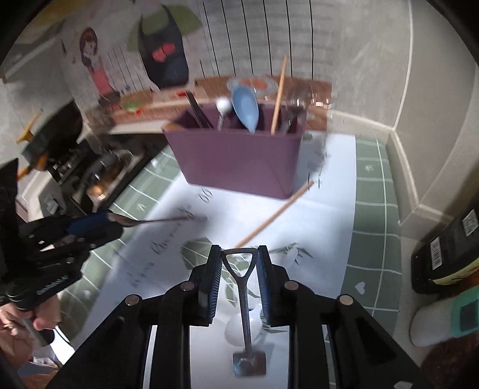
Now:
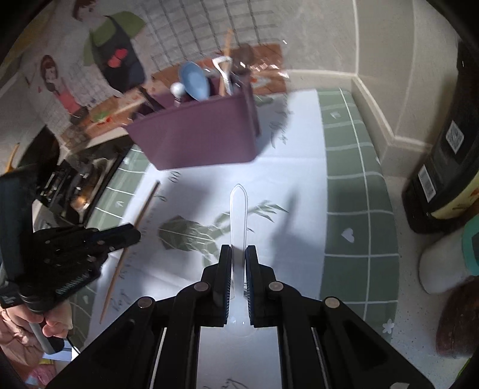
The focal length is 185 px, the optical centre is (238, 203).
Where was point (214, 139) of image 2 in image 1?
[257, 171]
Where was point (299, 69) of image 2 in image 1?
[343, 112]
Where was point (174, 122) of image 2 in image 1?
[222, 145]
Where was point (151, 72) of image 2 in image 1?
[196, 76]
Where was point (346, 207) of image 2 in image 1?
[363, 262]
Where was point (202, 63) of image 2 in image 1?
[251, 83]
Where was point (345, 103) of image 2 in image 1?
[380, 158]
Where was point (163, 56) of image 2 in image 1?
[212, 63]
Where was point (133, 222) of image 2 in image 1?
[154, 231]
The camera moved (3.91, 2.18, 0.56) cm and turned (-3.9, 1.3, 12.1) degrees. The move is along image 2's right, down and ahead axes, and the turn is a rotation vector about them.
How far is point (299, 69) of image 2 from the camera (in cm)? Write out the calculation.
Same point in image 1: (343, 112)
Lens distortion: too large to triangulate
Depth by eye ≈ 27.4 cm
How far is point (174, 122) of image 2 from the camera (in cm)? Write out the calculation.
Same point in image 1: (222, 145)
Lens distortion: too large to triangulate
Depth by eye ≈ 20.1 cm
